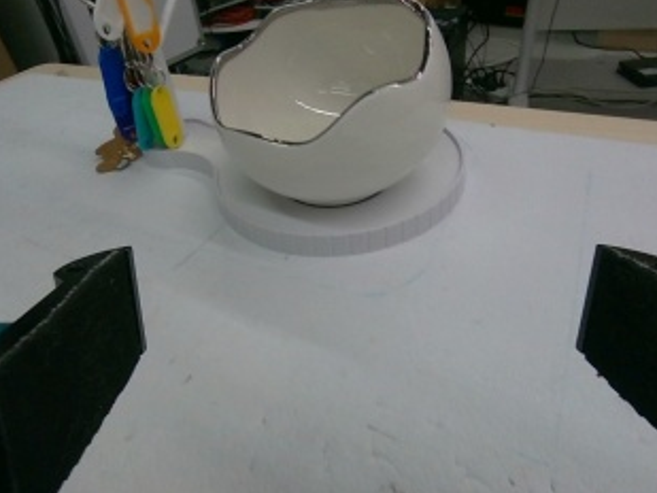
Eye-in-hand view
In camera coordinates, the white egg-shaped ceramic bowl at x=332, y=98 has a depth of 12.1 inches.
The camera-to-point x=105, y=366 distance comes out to 2.9 inches.
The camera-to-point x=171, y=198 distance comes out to 12.7 inches.
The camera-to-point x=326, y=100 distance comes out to 12.2 inches.
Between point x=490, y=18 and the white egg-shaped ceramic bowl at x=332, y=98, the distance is 103.9 inches.
